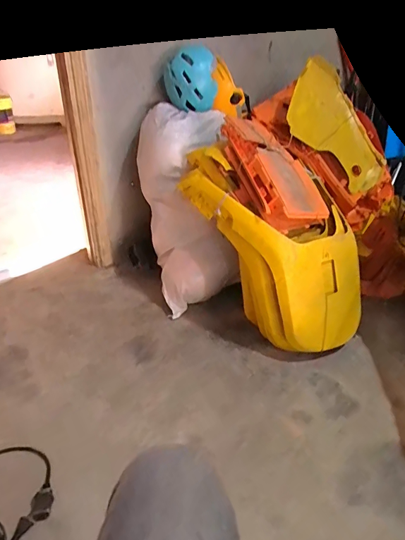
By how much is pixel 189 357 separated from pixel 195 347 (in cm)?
4.9

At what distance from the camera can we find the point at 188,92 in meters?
1.661

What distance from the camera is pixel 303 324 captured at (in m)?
1.259

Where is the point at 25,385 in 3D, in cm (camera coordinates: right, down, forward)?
(-55.1, 36.0, 128.0)

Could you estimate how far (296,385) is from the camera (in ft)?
4.053

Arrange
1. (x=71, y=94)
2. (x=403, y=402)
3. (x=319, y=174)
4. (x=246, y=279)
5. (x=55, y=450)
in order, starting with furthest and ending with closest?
(x=71, y=94) → (x=319, y=174) → (x=246, y=279) → (x=403, y=402) → (x=55, y=450)

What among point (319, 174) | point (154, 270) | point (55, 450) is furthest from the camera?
point (154, 270)

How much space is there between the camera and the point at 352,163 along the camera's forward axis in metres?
1.645

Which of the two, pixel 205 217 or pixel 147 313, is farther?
pixel 147 313

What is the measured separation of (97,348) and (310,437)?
2.539ft

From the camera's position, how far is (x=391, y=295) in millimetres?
1601

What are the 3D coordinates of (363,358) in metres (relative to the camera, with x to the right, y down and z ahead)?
(0.526, 0.289, 1.346)

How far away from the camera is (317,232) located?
138.3cm

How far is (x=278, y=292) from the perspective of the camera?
1234 mm

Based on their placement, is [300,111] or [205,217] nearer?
[205,217]

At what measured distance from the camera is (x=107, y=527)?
36.9 cm

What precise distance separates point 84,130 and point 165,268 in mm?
968

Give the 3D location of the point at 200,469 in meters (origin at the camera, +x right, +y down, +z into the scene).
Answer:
(-0.002, 0.191, 0.393)

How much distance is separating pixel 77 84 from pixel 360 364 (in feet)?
5.589

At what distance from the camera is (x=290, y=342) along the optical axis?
1275 mm

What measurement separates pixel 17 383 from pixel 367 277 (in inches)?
51.49

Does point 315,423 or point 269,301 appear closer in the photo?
point 315,423

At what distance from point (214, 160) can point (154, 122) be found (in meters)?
0.533
